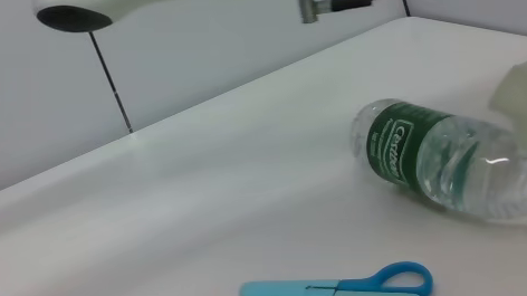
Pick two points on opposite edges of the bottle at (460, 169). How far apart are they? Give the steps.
Actual span ≈ 5.9 cm
Edges: (449, 208), (476, 119)
Span in the image = √((476 − 449)² + (208 − 119)²) = 93 px
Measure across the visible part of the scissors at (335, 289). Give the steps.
Actual span ≈ 12.2 cm
Edges: (240, 289), (431, 289)
Span in the image = 431 − 240 = 191 px
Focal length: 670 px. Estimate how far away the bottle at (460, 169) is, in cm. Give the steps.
Depth = focal length × actual span ÷ span in the image = 670 × 5.9 ÷ 93 = 42.5 cm
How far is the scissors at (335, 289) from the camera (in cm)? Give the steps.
Depth = focal length × actual span ÷ span in the image = 670 × 12.2 ÷ 191 = 42.8 cm
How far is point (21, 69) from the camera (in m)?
0.804
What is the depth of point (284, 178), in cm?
58.3
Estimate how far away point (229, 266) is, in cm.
48.3
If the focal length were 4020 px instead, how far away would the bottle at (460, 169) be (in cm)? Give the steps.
Depth = focal length × actual span ÷ span in the image = 4020 × 5.9 ÷ 93 = 255.0 cm
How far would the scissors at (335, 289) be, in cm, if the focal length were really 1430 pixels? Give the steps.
Depth = focal length × actual span ÷ span in the image = 1430 × 12.2 ÷ 191 = 91.3 cm
